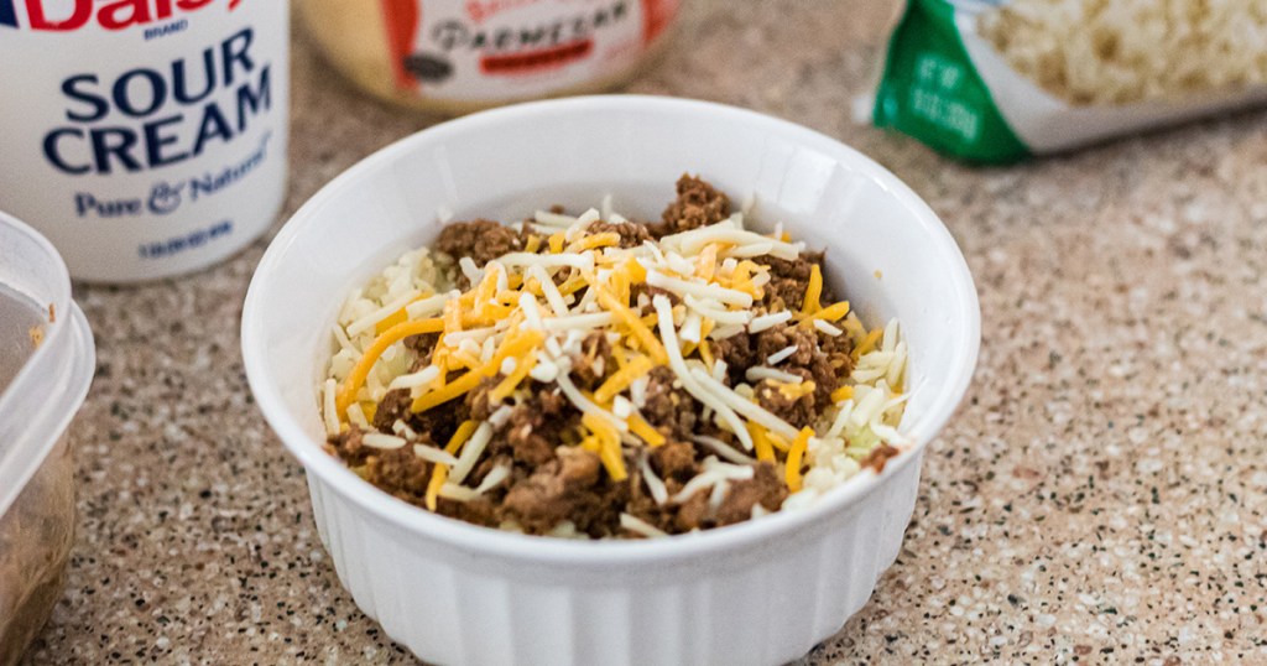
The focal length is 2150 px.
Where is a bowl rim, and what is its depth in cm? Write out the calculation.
Location: (605, 547)
Edge pixels: (251, 379), (975, 334)
Span in pixels = sqrt((975 - 251)^2 + (379 - 334)^2) = 725 px
Actual span ≈ 13.8 cm
Distance = focal length * actual span / span in pixels = 2150 * 13.8 / 725 = 40.9 cm
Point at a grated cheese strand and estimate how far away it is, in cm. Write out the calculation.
Location: (691, 378)
Edge pixels: (651, 300), (746, 448)
Span in pixels = sqrt((746 - 651)^2 + (448 - 300)^2) = 176 px
Actual span ≈ 3.5 cm
Distance = focal length * actual span / span in pixels = 2150 * 3.5 / 176 = 42.8 cm
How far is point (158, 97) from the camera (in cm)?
50.9
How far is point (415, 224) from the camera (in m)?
0.489
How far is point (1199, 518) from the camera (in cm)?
48.4
